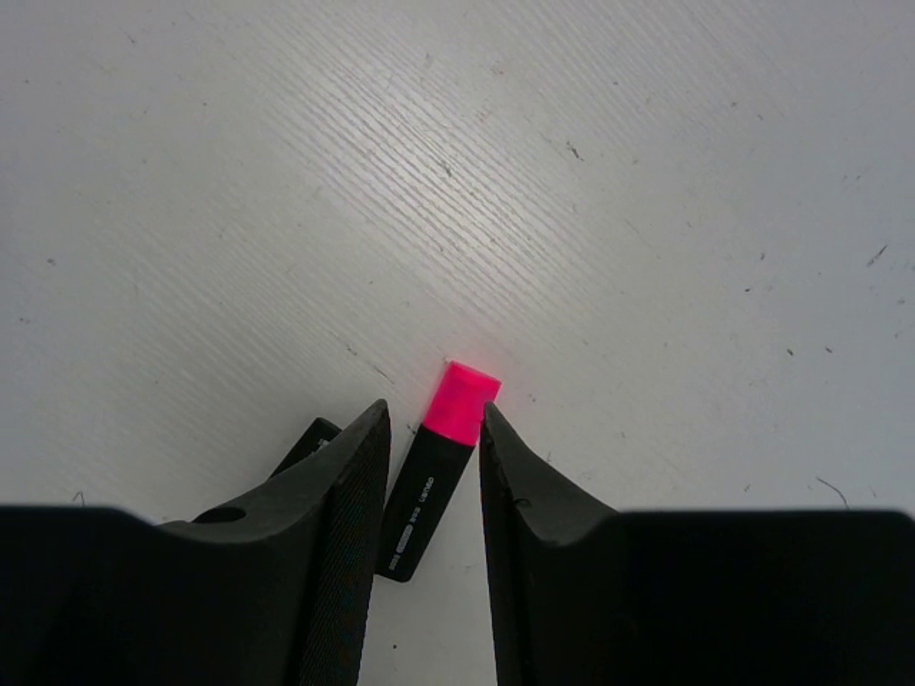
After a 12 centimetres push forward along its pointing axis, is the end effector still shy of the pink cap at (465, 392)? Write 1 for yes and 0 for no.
0
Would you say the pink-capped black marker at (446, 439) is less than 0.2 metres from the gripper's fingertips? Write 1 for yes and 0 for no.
1
